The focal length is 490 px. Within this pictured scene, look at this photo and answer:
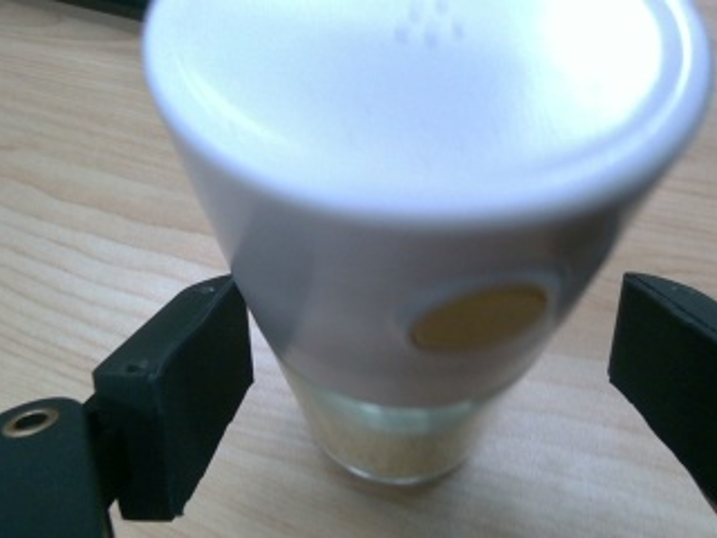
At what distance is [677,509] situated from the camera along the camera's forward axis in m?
0.14

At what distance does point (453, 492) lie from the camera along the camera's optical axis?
0.473ft

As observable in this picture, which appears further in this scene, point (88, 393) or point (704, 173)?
point (704, 173)

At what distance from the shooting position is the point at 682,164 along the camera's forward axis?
210 millimetres

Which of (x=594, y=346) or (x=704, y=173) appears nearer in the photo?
(x=594, y=346)

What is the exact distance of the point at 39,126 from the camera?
9.45 inches

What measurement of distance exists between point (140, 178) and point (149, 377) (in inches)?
7.01

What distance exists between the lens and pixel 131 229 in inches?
8.02

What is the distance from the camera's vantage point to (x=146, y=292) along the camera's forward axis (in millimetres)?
187

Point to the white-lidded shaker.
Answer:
[426,211]

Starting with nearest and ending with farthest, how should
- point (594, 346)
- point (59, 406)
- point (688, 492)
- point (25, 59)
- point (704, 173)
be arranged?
1. point (59, 406)
2. point (688, 492)
3. point (594, 346)
4. point (704, 173)
5. point (25, 59)

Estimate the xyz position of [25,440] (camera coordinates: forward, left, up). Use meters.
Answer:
(0.059, 0.039, -0.020)

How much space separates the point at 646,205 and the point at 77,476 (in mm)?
217

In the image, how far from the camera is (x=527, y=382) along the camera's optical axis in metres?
0.16

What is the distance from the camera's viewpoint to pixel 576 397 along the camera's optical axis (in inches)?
6.17

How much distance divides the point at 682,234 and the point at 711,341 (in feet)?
0.49

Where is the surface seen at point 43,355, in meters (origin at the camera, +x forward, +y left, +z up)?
(0.176, 0.109, -0.030)
